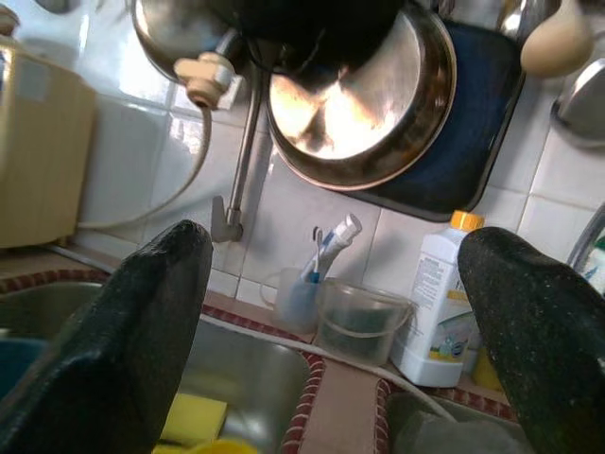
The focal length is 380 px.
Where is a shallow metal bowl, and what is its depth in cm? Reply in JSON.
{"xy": [350, 130], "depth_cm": 49.8}
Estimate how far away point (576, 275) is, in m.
0.070
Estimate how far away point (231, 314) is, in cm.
56.3
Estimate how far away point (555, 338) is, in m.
0.065
